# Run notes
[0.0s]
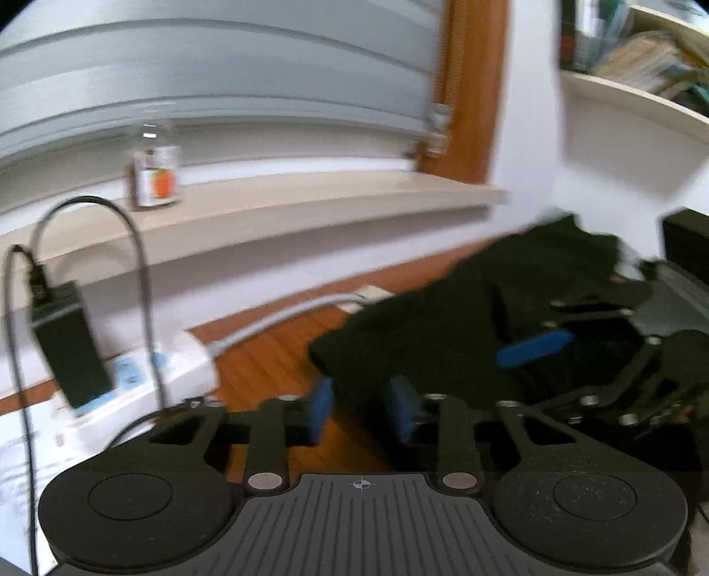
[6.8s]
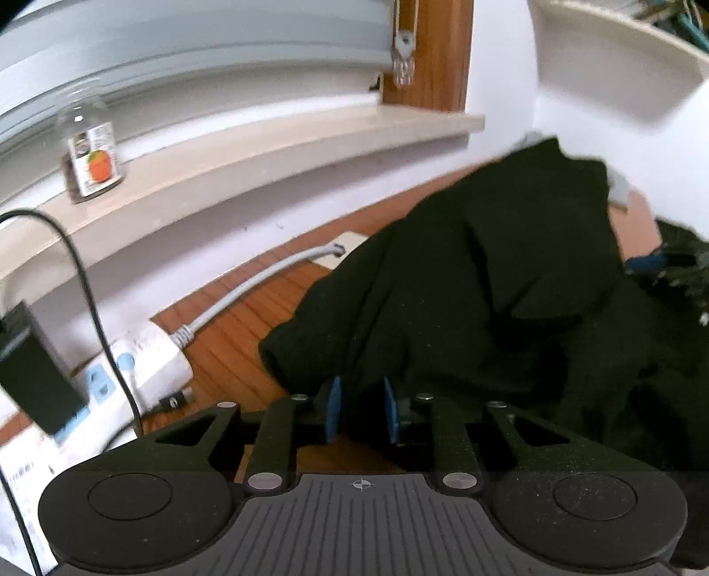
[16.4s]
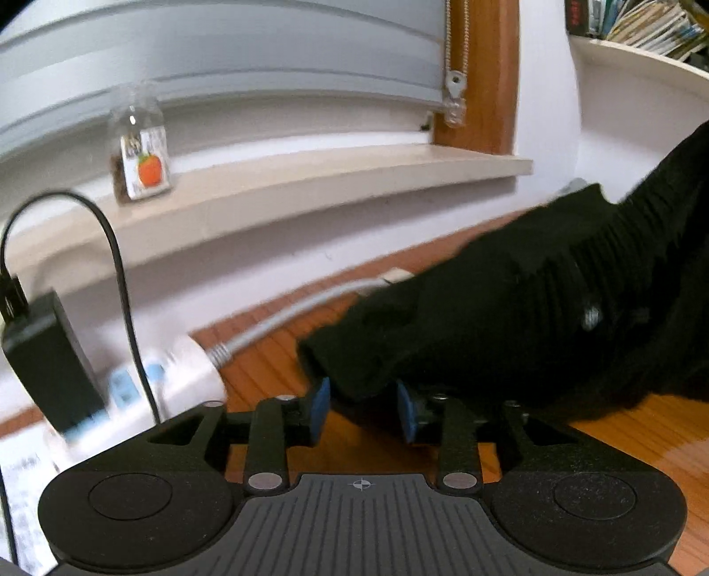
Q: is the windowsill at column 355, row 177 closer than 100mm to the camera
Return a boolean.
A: False
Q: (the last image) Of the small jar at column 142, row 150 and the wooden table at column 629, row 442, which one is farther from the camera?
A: small jar
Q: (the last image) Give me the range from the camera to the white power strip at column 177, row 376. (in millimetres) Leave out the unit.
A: 164
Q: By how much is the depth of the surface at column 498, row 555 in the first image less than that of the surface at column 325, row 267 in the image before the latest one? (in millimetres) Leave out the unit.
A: 251
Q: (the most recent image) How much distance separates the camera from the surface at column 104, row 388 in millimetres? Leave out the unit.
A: 147
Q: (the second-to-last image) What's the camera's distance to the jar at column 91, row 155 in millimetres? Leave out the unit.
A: 147
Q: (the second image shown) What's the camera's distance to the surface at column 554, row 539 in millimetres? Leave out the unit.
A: 37
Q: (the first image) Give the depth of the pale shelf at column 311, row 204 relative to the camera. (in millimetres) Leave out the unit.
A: 262
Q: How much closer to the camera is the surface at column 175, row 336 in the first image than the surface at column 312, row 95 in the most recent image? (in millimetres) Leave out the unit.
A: 70
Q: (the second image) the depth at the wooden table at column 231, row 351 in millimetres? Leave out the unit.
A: 216
